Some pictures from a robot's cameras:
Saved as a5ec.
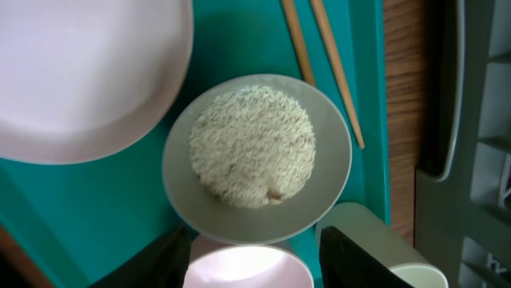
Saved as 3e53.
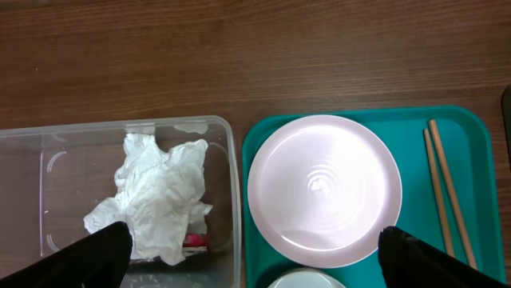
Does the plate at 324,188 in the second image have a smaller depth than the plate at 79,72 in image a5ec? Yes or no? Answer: No.
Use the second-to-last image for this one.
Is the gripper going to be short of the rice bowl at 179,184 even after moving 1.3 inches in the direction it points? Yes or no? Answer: Yes.
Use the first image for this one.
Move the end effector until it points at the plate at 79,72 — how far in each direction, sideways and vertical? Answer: 4.6 inches left / 1.6 inches up.
